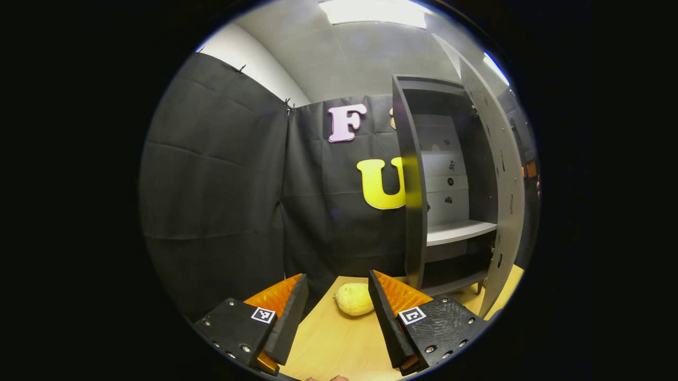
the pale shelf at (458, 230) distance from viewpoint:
0.48 meters.
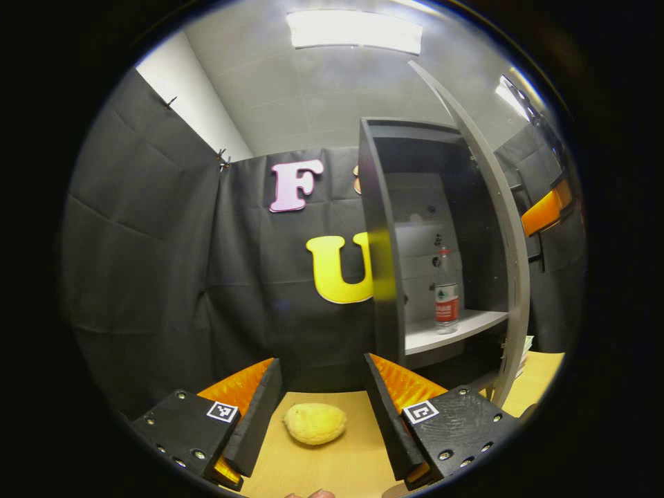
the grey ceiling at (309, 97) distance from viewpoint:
1.91 meters.
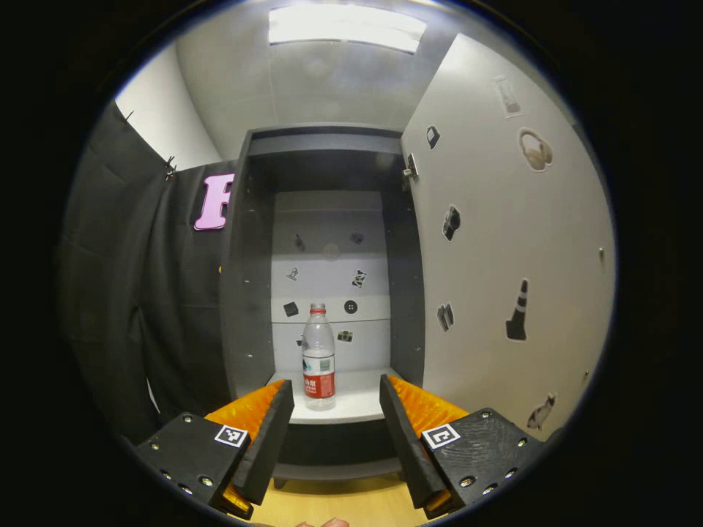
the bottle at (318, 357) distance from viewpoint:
0.37 meters.
